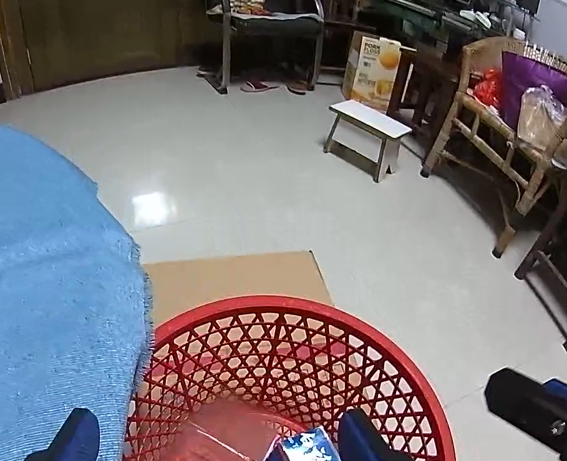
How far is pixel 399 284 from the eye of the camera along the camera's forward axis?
3.718ft

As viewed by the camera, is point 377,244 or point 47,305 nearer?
point 47,305

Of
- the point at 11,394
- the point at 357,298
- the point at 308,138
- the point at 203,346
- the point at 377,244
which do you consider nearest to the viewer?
the point at 11,394

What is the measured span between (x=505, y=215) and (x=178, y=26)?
84.22 inches

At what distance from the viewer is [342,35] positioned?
2.396 meters

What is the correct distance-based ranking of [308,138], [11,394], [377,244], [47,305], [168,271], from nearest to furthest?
1. [11,394]
2. [47,305]
3. [168,271]
4. [377,244]
5. [308,138]

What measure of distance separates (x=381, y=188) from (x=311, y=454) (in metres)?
1.366

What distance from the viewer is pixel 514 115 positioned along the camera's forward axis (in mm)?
1235

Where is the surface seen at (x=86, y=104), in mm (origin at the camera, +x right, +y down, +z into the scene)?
(-1030, -749, 1854)

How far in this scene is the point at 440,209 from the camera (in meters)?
1.494

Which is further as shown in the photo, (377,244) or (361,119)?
(361,119)

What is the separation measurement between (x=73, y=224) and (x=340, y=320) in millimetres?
209

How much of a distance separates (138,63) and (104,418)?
258.0cm

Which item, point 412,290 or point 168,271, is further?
point 412,290

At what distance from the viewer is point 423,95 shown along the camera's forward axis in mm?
1920

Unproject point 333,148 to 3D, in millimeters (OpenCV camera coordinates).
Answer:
(228, -372, 1697)

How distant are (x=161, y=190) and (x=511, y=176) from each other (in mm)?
1275

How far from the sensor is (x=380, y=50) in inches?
77.30

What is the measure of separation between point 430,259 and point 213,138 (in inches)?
39.73

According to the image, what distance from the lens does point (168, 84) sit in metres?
2.105

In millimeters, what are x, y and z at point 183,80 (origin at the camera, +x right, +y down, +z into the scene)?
(-563, -942, 2181)

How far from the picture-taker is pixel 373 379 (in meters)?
0.284

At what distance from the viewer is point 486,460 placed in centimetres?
73.9
